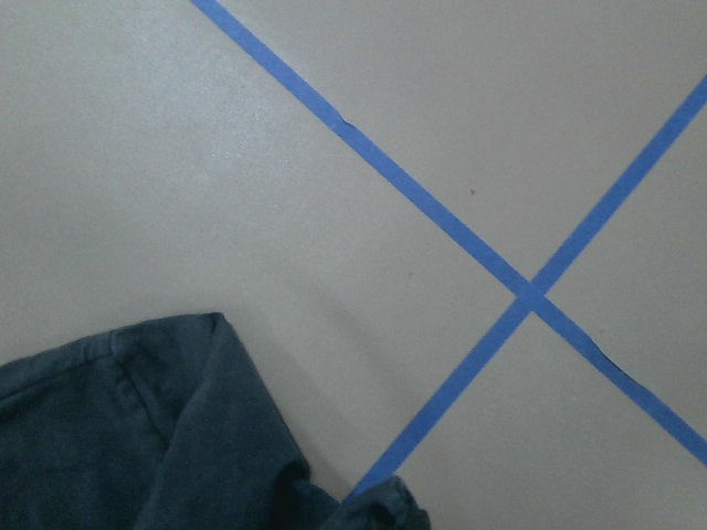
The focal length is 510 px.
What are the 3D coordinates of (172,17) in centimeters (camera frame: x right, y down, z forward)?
(-10.0, -13.6, 28.0)

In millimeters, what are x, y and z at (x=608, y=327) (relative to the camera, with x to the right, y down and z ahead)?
(129, 33, 261)

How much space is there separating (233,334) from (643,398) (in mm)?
206

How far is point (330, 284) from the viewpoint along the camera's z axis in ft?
0.853

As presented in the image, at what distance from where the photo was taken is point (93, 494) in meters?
0.232

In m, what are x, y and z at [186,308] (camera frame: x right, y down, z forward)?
(-0.084, 0.022, 0.254)

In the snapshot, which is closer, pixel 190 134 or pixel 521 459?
pixel 521 459

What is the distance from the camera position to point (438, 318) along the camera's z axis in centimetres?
25.9

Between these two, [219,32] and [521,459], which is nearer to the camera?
[521,459]

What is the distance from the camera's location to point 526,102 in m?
0.278

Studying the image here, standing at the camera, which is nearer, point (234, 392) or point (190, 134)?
point (234, 392)

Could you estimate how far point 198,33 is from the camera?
11.00 inches

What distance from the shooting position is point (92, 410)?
23.7 cm

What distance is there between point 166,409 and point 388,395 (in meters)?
0.105

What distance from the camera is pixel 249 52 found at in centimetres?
27.8

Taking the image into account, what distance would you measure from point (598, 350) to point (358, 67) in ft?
0.639

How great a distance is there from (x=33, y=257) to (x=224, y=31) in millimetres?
155

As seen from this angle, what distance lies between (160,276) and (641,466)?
0.256 m

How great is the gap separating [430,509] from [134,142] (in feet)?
0.779

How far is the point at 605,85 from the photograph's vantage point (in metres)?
0.280

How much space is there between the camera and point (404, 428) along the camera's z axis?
0.249 metres
